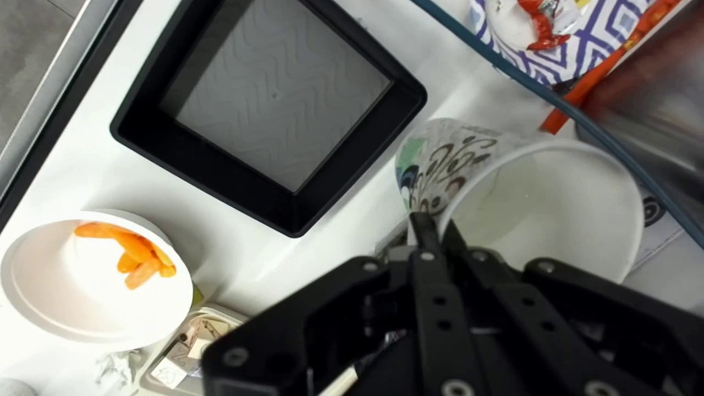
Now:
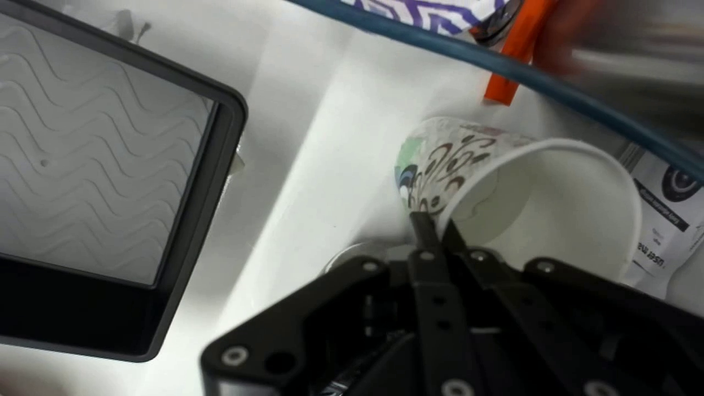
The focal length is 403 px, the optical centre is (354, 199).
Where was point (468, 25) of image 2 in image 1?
[555, 82]
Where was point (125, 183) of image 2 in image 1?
[313, 121]
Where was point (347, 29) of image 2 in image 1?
[478, 62]
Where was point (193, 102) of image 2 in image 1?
[377, 80]
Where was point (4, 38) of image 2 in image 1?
[290, 16]
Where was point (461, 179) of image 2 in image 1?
moved
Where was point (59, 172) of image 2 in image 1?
[279, 103]
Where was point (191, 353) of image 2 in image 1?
[294, 248]
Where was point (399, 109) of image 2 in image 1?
[489, 120]
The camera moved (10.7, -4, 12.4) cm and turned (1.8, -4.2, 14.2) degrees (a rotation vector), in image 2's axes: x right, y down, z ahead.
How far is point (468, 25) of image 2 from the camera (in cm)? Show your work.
Same point in image 1: (555, 82)
Lens distortion: small
Without the rotation = (555, 82) rotated by (-1.8, 4.2, -14.2) degrees = (556, 41)
Parallax in x = 556 - 468 = 88 px
Pixels from centre = 556 - 354 = 202 px
Depth = (focal length * move right - pixels from centre * move ahead) / parallax = (403 * 10.7 - 202 * 12.4) / 88 = (4312.1 - 2504.8) / 88 = 1807.3 / 88 = 20.5 cm
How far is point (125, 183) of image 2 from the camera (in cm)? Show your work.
Same point in image 1: (313, 121)
Lens distortion: small
Without the rotation = (313, 121) rotated by (-1.8, 4.2, -14.2) degrees = (326, 143)
Parallax in x = 326 - 125 = 201 px
Pixels from centre = 326 - 354 = -28 px
Depth = (focal length * move right - pixels from centre * move ahead) / parallax = (403 * 10.7 - (-28) * 12.4) / 201 = (4312.1 - (-347.2)) / 201 = 4659.3 / 201 = 23.2 cm
